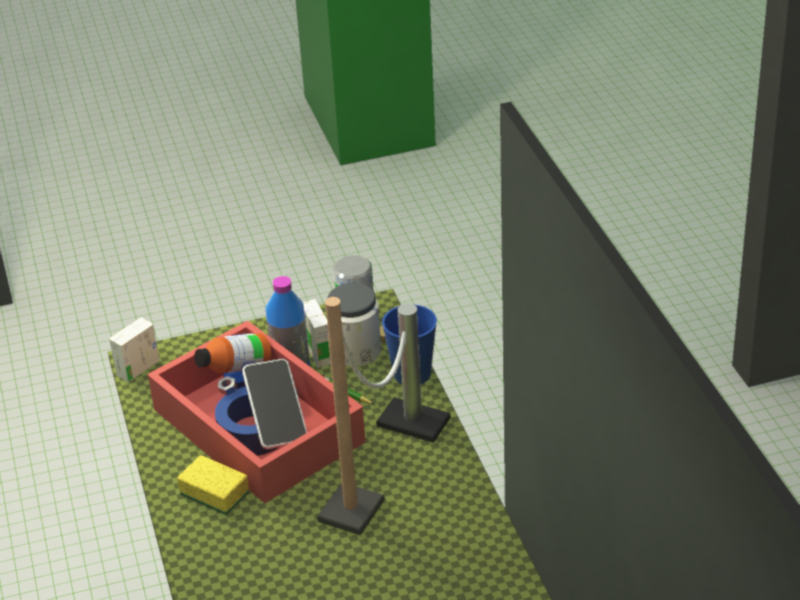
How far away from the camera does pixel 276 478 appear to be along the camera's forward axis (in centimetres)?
252.9

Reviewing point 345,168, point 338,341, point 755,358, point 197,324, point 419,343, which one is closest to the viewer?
point 338,341

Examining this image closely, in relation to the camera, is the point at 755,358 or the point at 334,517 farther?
the point at 755,358

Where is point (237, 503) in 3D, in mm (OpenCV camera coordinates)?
(-247, 309, 2537)

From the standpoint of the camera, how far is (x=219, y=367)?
267.2 centimetres

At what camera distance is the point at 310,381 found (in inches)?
105.01

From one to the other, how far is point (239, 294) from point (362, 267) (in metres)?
1.353

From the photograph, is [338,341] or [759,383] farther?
[759,383]

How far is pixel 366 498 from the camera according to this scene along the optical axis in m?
2.514

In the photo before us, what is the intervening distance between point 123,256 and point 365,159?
73.3 centimetres

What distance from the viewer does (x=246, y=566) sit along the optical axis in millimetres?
2435

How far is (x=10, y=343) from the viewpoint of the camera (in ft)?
13.123

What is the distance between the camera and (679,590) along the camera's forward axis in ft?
8.068

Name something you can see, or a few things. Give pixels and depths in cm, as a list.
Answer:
- nut [225,383]: 267.6 cm
- bottle [287,319]: 269.9 cm

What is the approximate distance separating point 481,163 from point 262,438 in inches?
82.17

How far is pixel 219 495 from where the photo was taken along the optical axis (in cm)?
250.4

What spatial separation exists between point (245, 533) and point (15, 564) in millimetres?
1100

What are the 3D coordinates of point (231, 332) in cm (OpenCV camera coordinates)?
(-27.8, 5.4, 275.4)
